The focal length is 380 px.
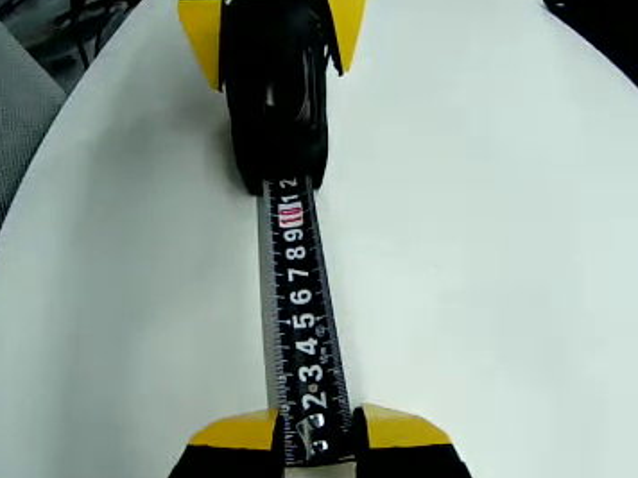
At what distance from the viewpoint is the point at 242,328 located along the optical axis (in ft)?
0.48

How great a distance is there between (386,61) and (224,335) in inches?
9.03

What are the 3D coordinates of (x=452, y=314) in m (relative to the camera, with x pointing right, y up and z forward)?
(0.055, -0.031, 0.148)

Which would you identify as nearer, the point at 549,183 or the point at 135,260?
the point at 135,260

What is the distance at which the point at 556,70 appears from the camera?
278 millimetres

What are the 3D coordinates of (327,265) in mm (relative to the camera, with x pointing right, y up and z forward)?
(3, -12, 163)

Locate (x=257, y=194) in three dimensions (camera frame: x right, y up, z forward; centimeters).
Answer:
(-3.0, 2.2, 18.2)

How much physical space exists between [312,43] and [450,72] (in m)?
0.16

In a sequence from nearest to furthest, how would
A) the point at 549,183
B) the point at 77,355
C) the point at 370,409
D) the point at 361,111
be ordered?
the point at 370,409 → the point at 77,355 → the point at 549,183 → the point at 361,111

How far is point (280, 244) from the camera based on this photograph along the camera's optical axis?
156mm

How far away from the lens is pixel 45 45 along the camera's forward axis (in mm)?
1083

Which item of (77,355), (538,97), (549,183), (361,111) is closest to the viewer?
(77,355)

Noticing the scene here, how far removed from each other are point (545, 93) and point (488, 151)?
0.370 feet

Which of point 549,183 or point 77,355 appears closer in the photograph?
point 77,355

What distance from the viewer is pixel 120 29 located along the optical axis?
34.1 centimetres

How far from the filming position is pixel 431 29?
0.31 m

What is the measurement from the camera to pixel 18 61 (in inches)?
8.56

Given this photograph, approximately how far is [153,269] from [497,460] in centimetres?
16.5

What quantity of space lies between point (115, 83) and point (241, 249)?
21.1cm

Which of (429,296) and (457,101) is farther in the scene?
(457,101)

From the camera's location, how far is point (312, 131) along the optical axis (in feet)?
0.53

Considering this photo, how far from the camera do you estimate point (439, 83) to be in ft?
0.82

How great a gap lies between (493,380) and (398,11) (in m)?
0.35
